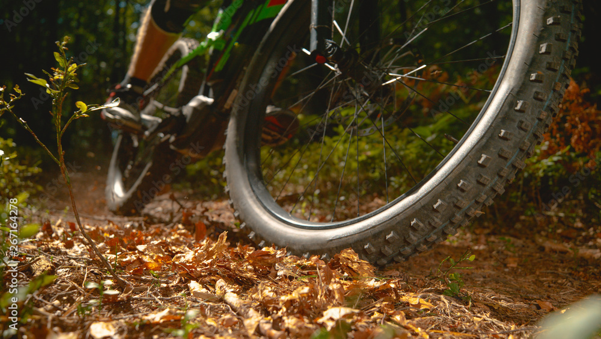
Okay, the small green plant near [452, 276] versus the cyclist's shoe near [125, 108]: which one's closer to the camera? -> small green plant
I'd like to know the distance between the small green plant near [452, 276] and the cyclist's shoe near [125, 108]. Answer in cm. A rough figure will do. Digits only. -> 104
